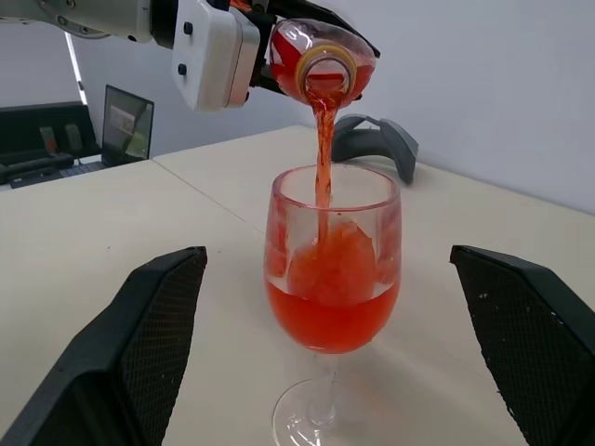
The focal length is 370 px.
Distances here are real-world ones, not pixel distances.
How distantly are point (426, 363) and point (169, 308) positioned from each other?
26.2 cm

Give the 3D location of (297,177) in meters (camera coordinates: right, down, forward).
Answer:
(0.001, -0.021, 0.165)

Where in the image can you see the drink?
[321, 149]

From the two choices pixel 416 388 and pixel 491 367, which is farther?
pixel 416 388

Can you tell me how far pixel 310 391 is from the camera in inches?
10.41

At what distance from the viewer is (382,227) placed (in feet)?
0.497

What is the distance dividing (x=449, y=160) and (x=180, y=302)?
630mm

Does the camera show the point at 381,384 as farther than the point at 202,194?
No

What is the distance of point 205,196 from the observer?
1.765 ft

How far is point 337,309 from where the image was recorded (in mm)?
157

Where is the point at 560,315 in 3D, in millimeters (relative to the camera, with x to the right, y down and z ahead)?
(46, 16, 64)

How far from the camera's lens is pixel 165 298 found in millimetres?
72

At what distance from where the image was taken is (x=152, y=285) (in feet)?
0.233

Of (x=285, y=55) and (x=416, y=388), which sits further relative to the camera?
(x=416, y=388)

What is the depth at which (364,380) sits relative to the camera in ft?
0.895

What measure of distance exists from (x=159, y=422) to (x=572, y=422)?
0.240 feet

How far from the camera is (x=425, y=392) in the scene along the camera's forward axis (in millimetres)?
263

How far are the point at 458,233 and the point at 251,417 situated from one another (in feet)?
1.112
